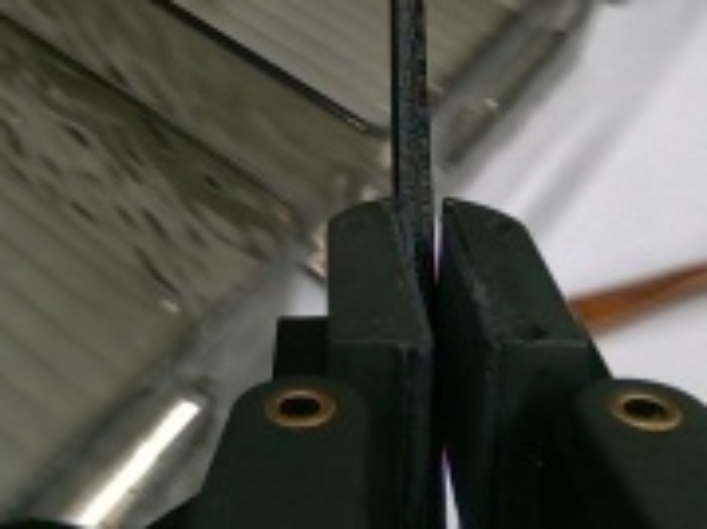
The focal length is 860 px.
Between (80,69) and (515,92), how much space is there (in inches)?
5.46

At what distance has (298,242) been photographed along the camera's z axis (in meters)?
0.180

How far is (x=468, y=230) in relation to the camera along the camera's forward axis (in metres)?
0.097

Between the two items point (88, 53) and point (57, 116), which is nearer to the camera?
point (57, 116)

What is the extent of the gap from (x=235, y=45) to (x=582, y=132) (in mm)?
149

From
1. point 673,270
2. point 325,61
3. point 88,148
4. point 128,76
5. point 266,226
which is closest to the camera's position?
point 266,226

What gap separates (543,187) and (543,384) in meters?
0.223

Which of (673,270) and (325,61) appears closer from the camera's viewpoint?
(673,270)

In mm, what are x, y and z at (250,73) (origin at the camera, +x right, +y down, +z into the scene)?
(-25, -47, 208)

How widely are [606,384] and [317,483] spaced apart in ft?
0.091

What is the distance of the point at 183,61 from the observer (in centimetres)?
22.3

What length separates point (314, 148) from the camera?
213mm

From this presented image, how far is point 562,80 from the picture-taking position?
32.0 centimetres

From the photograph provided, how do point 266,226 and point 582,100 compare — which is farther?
point 582,100

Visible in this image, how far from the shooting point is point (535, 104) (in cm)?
30.6

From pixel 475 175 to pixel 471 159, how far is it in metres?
0.016

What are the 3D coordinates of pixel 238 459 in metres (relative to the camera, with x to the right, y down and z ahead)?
(-0.009, 0.015, 0.066)

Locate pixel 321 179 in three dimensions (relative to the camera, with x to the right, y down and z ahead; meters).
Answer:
(-0.008, -0.022, 0.221)

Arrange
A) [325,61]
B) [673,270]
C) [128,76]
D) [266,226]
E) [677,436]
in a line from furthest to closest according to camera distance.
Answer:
[325,61] > [673,270] > [128,76] > [266,226] > [677,436]

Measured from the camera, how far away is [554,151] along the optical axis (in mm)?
301

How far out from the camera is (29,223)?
26.0 centimetres

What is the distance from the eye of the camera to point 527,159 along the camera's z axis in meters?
0.298
